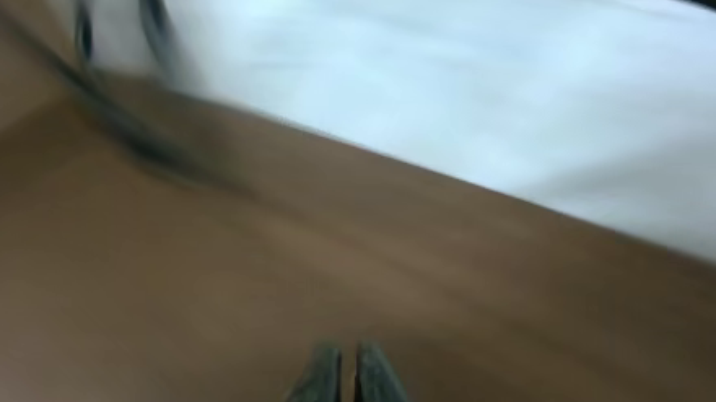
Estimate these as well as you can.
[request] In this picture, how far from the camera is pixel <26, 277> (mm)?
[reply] 581 millimetres
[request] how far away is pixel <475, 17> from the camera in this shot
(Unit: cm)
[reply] 36.0 centimetres
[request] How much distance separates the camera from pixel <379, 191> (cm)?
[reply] 50.9 centimetres
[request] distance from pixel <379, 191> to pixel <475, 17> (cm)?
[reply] 19.9 centimetres
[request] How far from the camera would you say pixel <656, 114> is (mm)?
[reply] 318 millimetres
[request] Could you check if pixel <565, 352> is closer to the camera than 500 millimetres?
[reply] Yes
